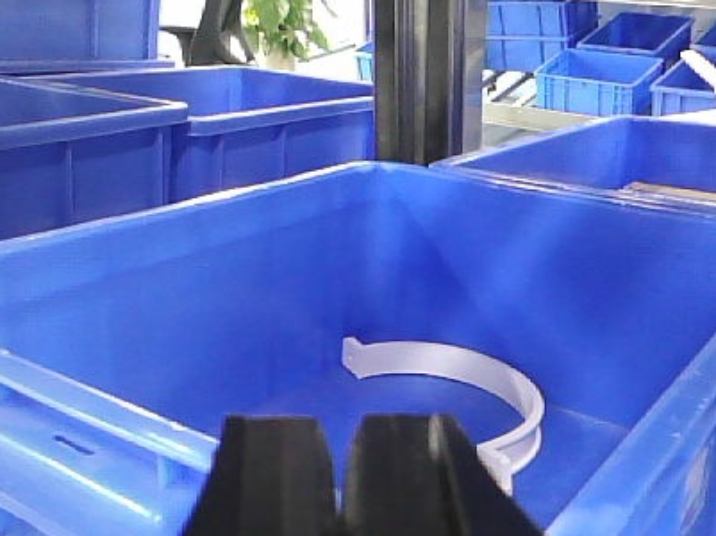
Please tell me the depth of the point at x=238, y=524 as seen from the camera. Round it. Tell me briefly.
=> The estimated depth of the point at x=238, y=524 from the camera is 4 in.
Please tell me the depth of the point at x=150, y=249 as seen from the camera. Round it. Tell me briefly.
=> The estimated depth of the point at x=150, y=249 from the camera is 19 in.
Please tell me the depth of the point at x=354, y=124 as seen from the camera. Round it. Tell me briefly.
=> The estimated depth of the point at x=354, y=124 from the camera is 40 in.
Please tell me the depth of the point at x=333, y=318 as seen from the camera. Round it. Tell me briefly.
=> The estimated depth of the point at x=333, y=318 from the camera is 27 in.
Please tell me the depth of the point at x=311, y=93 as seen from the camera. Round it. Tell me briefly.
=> The estimated depth of the point at x=311, y=93 from the camera is 47 in.
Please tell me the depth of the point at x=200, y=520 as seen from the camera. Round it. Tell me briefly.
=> The estimated depth of the point at x=200, y=520 from the camera is 4 in.
